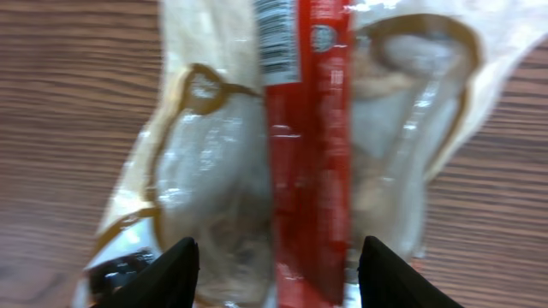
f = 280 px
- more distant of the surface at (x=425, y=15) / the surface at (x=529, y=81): the surface at (x=529, y=81)
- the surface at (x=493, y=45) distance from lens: 9 cm
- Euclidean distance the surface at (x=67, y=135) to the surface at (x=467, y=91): 18 cm
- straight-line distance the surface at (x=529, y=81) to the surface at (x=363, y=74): 8 cm
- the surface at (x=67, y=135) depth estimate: 14 cm
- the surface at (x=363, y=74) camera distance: 10 cm
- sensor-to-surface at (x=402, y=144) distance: 10 cm
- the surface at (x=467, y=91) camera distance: 10 cm
